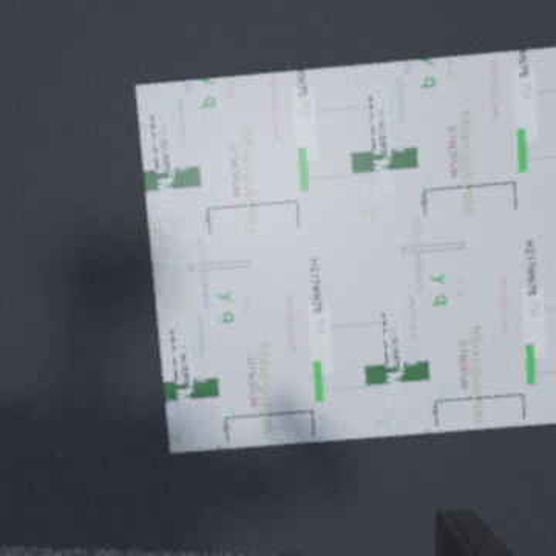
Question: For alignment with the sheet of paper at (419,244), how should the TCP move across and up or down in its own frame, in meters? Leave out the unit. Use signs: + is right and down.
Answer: (0.116, -0.037)

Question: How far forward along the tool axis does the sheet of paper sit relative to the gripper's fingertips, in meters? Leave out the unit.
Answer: 0.256

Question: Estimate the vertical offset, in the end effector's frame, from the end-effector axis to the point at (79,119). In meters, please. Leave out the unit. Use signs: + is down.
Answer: -0.107

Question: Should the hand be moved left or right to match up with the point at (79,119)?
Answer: left

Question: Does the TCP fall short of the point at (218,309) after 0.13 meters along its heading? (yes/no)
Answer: yes

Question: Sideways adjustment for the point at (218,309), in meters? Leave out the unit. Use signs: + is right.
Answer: 0.004

